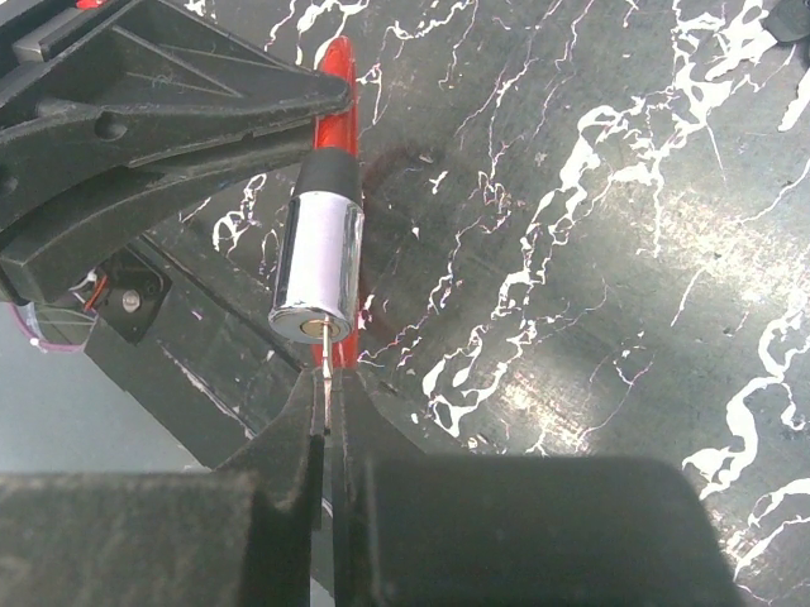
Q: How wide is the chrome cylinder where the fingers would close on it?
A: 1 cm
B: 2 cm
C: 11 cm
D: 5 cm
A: B: 2 cm
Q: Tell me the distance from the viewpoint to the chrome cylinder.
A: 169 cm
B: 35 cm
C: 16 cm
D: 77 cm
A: C: 16 cm
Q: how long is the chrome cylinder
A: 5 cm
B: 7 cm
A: A: 5 cm
